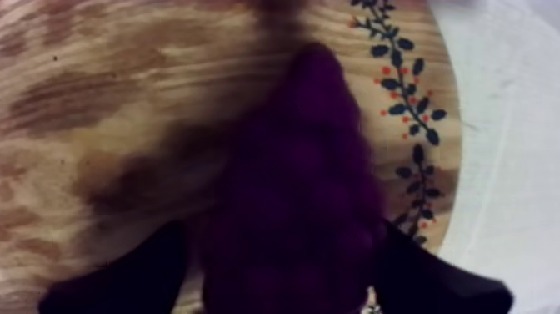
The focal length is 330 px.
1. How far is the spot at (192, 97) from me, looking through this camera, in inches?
about 4.4 in
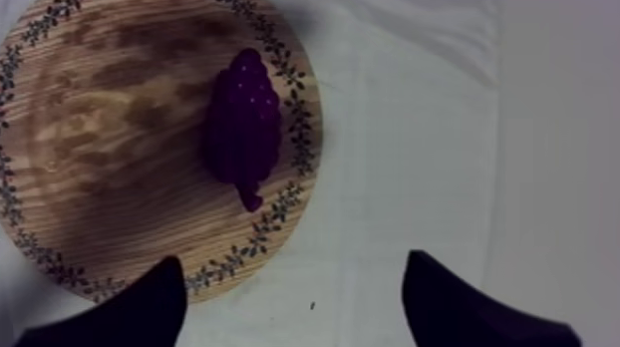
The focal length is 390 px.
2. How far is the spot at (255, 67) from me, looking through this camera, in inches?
about 11.7 in
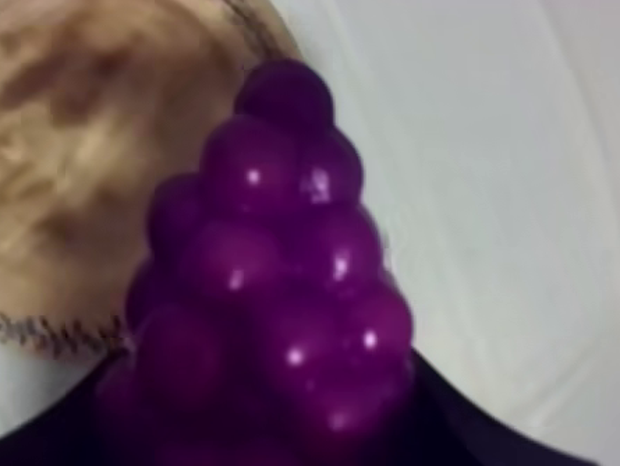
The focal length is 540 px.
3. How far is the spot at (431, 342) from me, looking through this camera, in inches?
about 16.0 in
